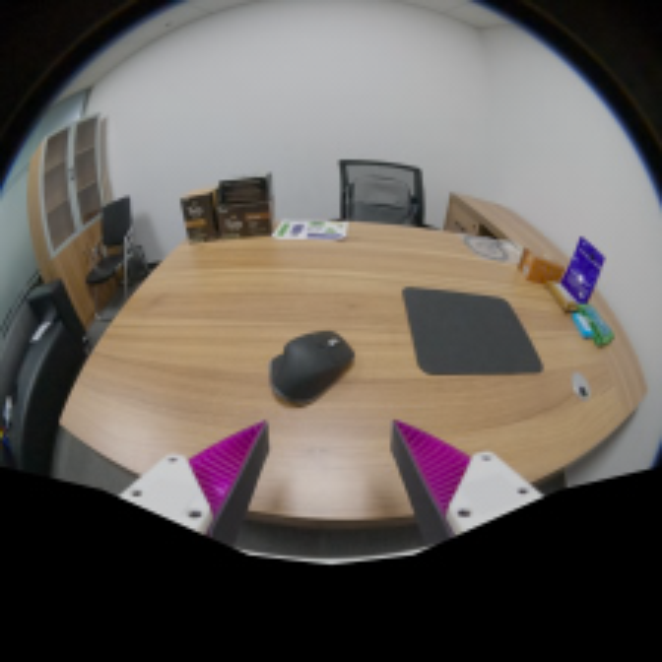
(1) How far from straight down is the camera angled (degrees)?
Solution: 46
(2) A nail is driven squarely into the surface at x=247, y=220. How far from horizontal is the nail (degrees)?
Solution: 1
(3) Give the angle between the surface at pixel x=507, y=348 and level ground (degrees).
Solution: 0
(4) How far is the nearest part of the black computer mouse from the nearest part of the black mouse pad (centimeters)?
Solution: 9.7
